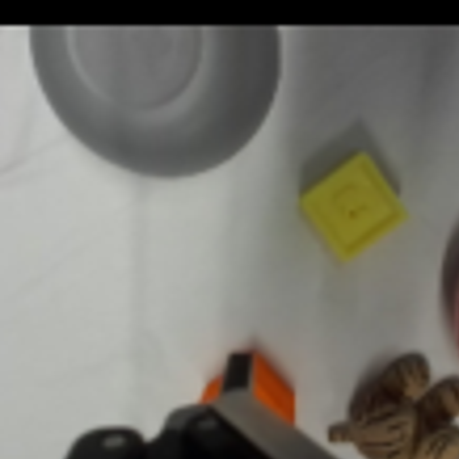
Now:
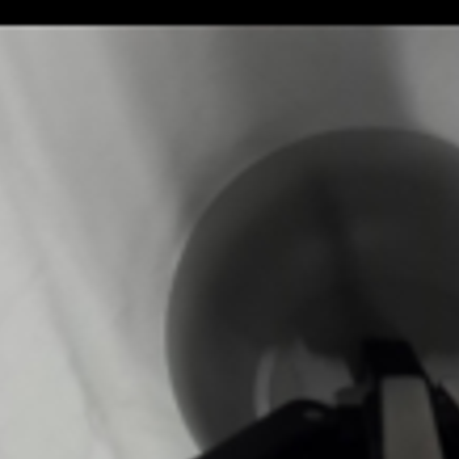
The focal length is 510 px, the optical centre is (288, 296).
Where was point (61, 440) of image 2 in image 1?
out of view
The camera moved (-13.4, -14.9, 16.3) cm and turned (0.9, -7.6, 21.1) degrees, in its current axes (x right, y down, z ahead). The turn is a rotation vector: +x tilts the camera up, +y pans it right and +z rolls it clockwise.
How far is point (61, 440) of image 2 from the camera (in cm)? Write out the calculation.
Match in image 1: out of view, so can't triangulate
Estimated depth ≈ 24.7 cm
